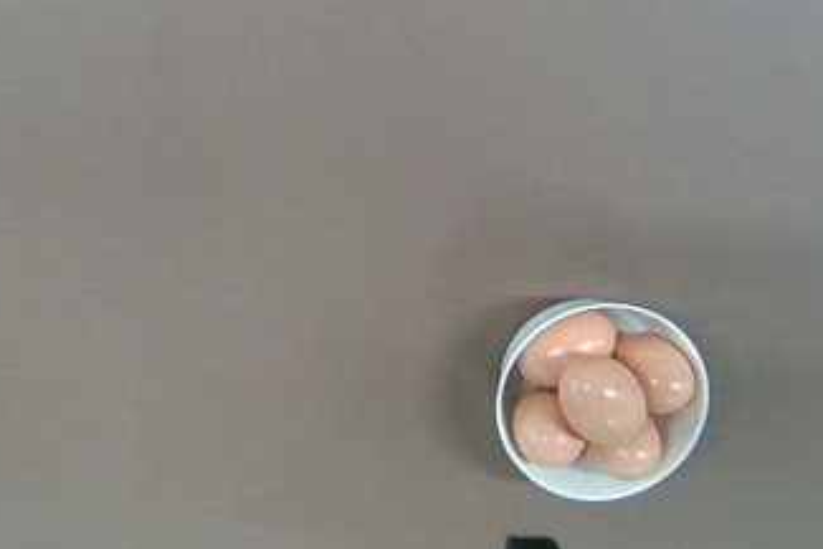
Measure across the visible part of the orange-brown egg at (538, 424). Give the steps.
Actual span ≈ 4.1 cm
Opposite edges: (523, 398), (562, 464)
Apparent span = √((562 − 523)² + (464 − 398)²) = 77 px
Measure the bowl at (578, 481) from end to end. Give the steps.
Actual span ≈ 11.9 cm
Opposite edges: (497, 399), (707, 399)
Apparent span = 707 − 497 = 210 px
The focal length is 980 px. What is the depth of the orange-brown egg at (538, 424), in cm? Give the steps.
Distance from the camera = focal length × actual span ÷ apparent span = 980 × 4.1 ÷ 77 = 52.2 cm
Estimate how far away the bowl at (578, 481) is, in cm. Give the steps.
Distance from the camera = focal length × actual span ÷ apparent span = 980 × 11.9 ÷ 210 = 55.5 cm
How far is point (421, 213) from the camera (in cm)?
57.3
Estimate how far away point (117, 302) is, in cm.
58.7
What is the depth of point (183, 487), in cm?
61.2
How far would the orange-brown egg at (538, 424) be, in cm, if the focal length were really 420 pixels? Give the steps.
Distance from the camera = focal length × actual span ÷ apparent span = 420 × 4.1 ÷ 77 = 22.4 cm
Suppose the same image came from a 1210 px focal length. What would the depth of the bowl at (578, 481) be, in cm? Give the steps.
Distance from the camera = focal length × actual span ÷ apparent span = 1210 × 11.9 ÷ 210 = 68.6 cm
